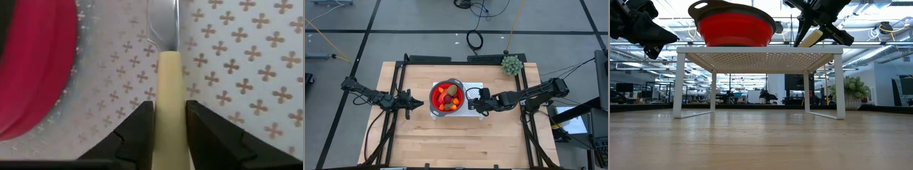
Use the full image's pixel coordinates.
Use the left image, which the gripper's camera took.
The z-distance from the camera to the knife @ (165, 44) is 4.7 in.
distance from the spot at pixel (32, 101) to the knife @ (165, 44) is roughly 3.3 in
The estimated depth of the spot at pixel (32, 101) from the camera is 5.5 in.
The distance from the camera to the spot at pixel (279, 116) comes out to 4.1 in.
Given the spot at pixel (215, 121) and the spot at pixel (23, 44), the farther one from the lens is the spot at pixel (23, 44).
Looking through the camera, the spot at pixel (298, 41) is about 4.1 in away.
